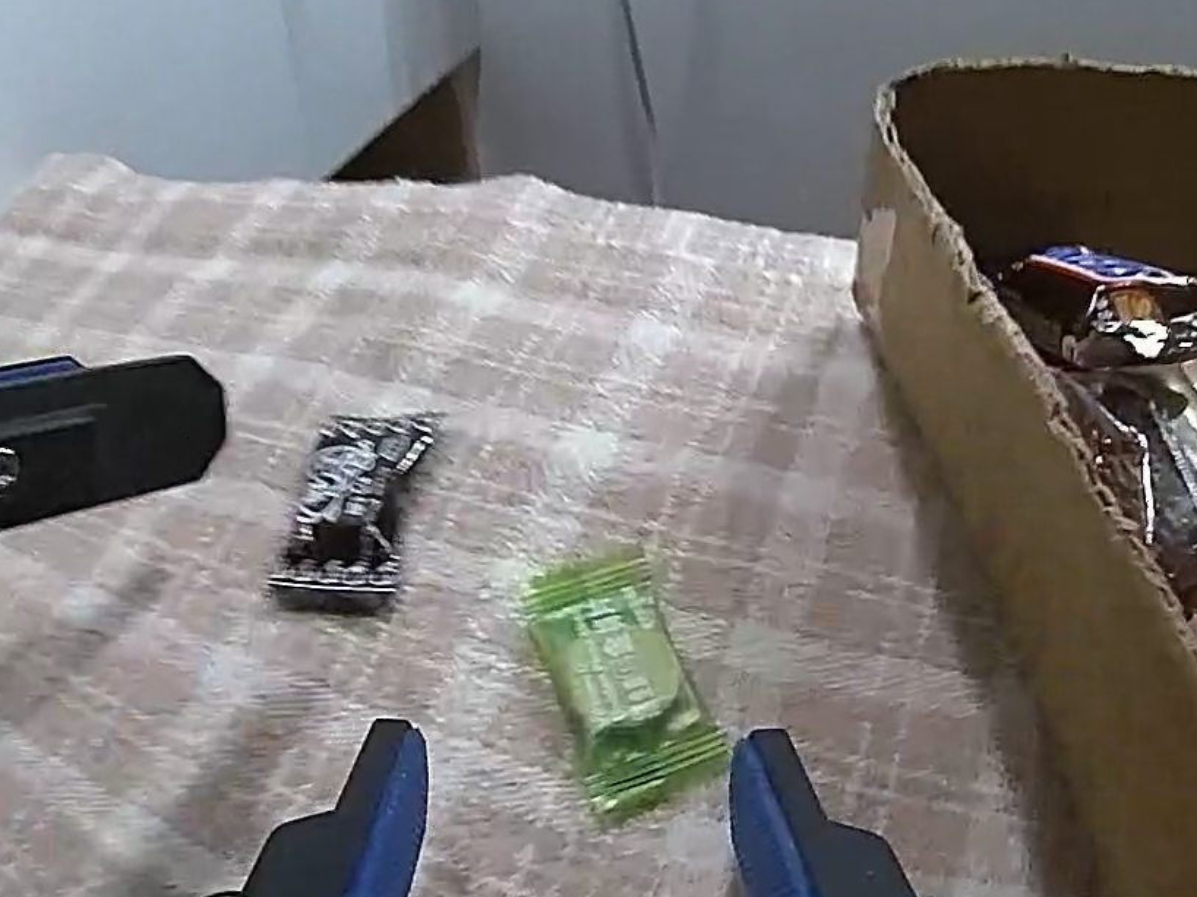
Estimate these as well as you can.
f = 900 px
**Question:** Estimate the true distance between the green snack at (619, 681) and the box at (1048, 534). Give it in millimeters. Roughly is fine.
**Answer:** 75

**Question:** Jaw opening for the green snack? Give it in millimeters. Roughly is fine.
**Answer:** 23

